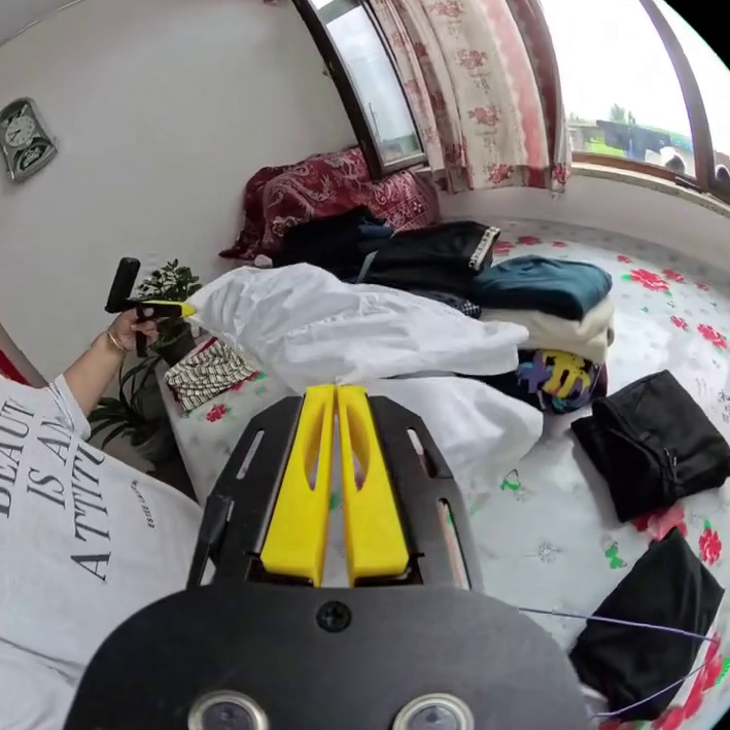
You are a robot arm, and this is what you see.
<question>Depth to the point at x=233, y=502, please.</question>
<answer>About 6 centimeters</answer>
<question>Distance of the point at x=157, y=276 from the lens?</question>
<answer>About 91 centimeters</answer>
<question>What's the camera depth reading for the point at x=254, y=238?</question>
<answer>About 133 centimeters</answer>
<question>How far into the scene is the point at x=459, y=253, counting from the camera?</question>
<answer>About 55 centimeters</answer>
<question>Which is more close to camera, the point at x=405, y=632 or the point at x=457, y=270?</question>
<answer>The point at x=405, y=632</answer>
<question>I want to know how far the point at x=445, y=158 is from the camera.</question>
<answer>About 124 centimeters</answer>
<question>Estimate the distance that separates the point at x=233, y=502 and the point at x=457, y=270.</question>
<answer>About 58 centimeters</answer>
